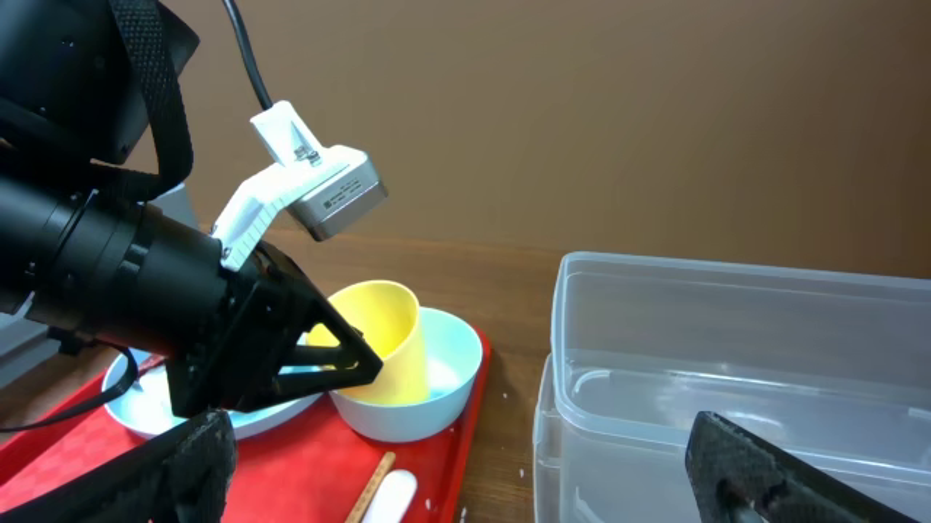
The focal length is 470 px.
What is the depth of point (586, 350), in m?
0.40
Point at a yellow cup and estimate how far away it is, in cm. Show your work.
Position in the image: (376, 304)
Edges: (372, 280), (386, 405)
Apparent span = √((386 − 372)² + (405 − 280)²) = 126 px
Real span ≈ 8.8 cm
Distance = focal length × real span ÷ apparent span = 470 × 8.8 ÷ 126 = 32.8 cm
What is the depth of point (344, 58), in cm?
57.6
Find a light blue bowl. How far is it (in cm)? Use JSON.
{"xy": [396, 423], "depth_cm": 31.0}
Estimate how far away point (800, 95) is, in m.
0.50
